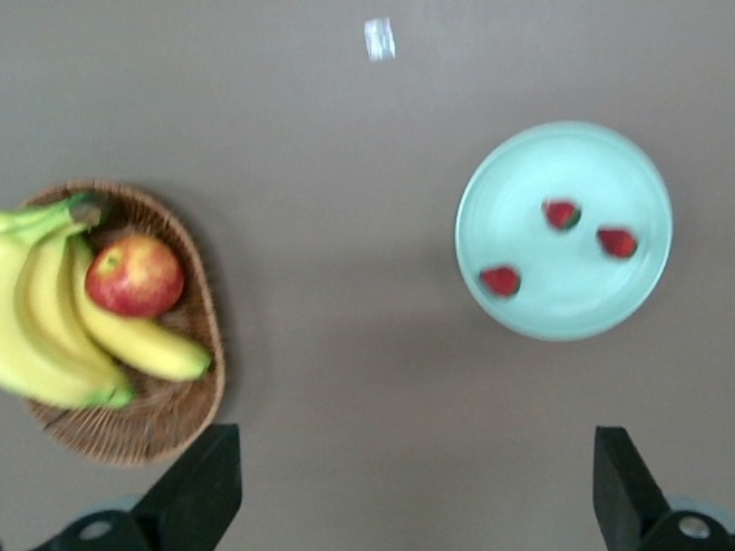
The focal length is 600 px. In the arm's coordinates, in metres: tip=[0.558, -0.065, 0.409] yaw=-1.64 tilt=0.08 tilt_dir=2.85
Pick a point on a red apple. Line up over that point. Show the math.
Red apple: pixel (135, 277)
Spot straight below the gripper: (453, 207)
Offset right in the image ≈ -0.275 m
Offset up in the image ≈ -0.047 m
Image right, in the arm's axes = (cos(yaw), sin(yaw)) = (cos(-1.64), sin(-1.64)) = (-0.069, -0.998)
Image up, in the arm's axes = (-sin(yaw), cos(yaw)) = (0.998, -0.069)
Move = offset right * image right + offset up * image up = -0.275 * (-0.069, -0.998) + (-0.047) * (0.998, -0.069) = (-0.028, 0.278) m
New position = tip + move = (0.558, -0.065) + (-0.028, 0.278) = (0.530, 0.213) m
Distance to move = sqrt((-0.028)^2 + 0.278^2) = 0.279 m
Lined up before moving (within 0.02 m)? 0.279 >= 0.02, so no
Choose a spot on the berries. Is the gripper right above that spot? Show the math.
Berries: pixel (502, 284)
Spot straight below the gripper: (453, 207)
Offset right in the image ≈ 0.044 m
Offset up in the image ≈ -0.067 m
Image right, in the arm's axes = (cos(yaw), sin(yaw)) = (cos(-1.64), sin(-1.64)) = (-0.069, -0.998)
Image up, in the arm's axes = (-sin(yaw), cos(yaw)) = (0.998, -0.069)
Move = offset right * image right + offset up * image up = 0.044 * (-0.069, -0.998) + (-0.067) * (0.998, -0.069) = (-0.070, -0.039) m
New position = tip + move = (0.558, -0.065) + (-0.070, -0.039) = (0.488, -0.104) m
Distance to move = sqrt((-0.070)^2 + (-0.039)^2) = 0.080 m
Lined up (within 0.02 m)? 0.080 >= 0.02, so no
